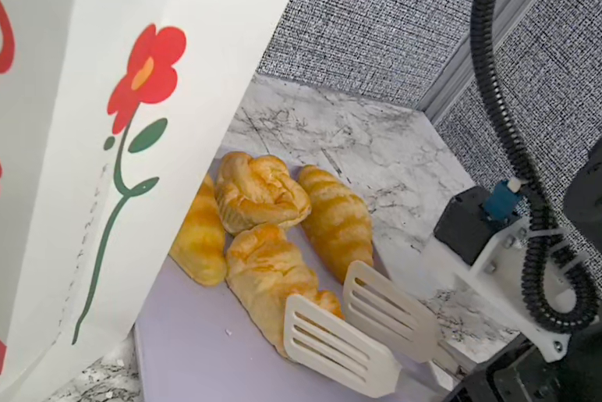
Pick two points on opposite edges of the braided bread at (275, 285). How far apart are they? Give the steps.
Real size ≈ 5.8 cm
Opposite edges: (245, 309), (305, 262)
Size in the image = √((305 − 245)² + (309 − 262)²) = 76 px
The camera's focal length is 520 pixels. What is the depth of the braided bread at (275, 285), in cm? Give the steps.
Depth = focal length × real size / size in the image = 520 × 5.8 / 76 = 39.7 cm
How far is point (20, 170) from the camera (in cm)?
16.4
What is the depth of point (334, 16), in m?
0.714
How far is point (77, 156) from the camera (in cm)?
17.5
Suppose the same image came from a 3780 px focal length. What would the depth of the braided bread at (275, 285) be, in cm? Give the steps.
Depth = focal length × real size / size in the image = 3780 × 5.8 / 76 = 288.5 cm
